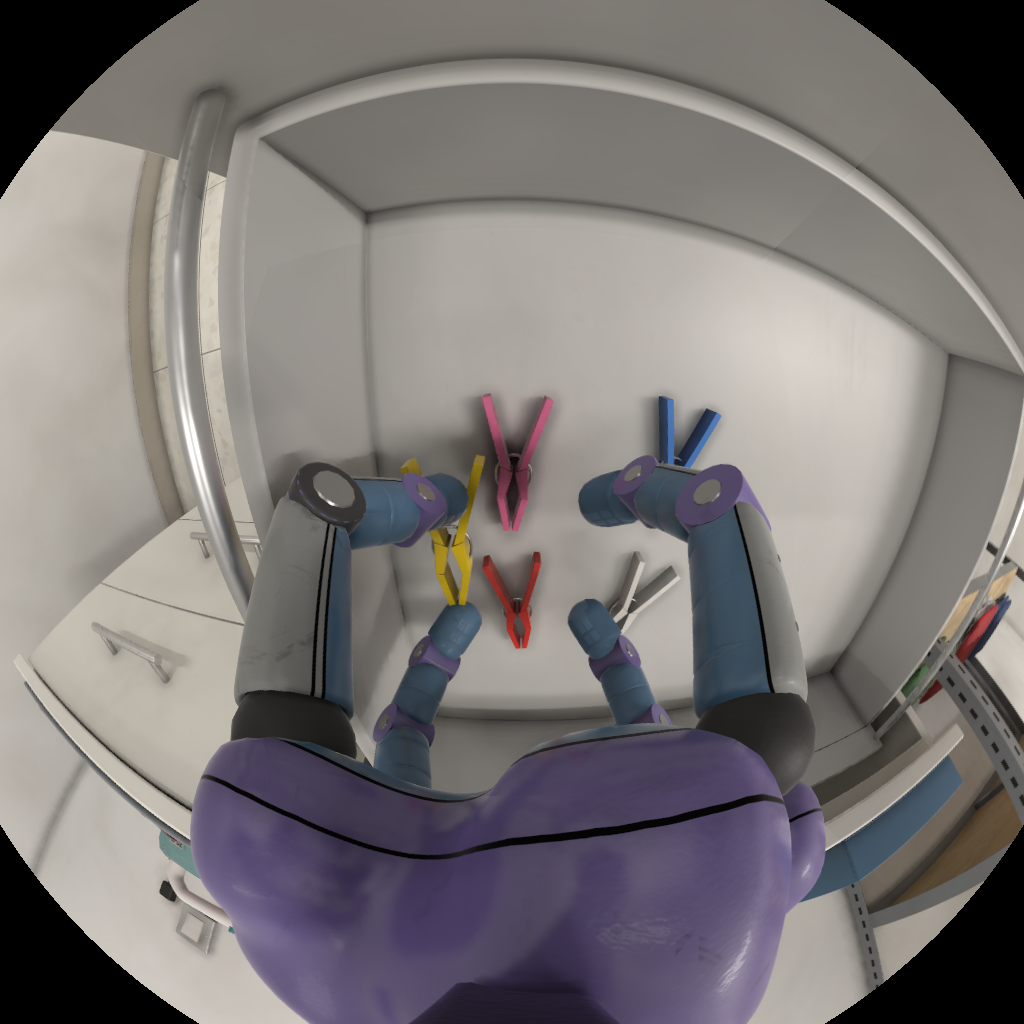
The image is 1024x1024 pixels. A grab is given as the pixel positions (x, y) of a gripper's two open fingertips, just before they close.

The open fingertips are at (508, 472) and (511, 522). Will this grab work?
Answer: No

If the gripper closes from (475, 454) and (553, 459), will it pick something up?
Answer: Yes

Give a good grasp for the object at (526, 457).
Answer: [[476, 460], [550, 462]]

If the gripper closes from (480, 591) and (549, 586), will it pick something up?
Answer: Yes

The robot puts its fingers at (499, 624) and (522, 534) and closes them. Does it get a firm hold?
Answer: No

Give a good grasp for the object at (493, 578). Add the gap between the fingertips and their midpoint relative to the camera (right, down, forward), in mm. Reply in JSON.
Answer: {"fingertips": [[487, 602], [548, 598]], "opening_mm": 41, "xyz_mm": [4, 60, 239]}

